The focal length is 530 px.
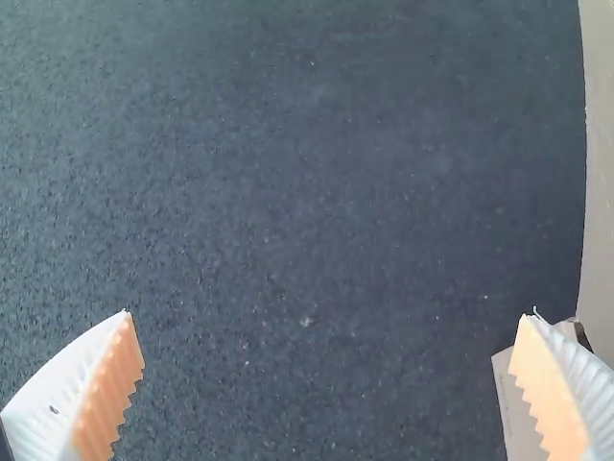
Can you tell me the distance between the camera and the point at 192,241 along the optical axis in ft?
0.89

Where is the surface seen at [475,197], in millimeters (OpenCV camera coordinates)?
(81, -24, 287)

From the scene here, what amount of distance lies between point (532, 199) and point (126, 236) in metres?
0.23

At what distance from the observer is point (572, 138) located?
30.6cm

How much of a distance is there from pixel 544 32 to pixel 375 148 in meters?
0.18

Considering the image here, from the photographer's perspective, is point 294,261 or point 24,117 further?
point 24,117

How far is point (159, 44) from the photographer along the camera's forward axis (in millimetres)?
321

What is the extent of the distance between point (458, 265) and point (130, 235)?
0.579ft

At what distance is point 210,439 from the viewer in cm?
23.6

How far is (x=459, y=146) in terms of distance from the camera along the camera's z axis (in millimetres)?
298

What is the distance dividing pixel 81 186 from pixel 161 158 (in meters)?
0.05

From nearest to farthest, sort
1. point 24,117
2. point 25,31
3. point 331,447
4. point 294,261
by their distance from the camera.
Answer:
point 331,447
point 294,261
point 24,117
point 25,31

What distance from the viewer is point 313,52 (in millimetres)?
320

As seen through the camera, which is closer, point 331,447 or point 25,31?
point 331,447

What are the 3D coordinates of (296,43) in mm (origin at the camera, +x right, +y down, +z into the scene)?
(-22, -127, 322)

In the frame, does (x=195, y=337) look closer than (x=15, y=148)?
Yes

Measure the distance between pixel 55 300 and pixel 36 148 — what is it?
106mm

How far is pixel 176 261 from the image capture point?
0.27 m

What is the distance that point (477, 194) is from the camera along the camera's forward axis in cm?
28.8

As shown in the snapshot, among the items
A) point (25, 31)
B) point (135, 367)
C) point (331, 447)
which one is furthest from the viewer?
point (25, 31)

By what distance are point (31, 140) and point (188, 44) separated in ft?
0.41

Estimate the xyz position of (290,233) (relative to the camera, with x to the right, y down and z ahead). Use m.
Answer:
(-0.021, -0.003, 0.275)

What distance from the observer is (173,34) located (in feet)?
1.06
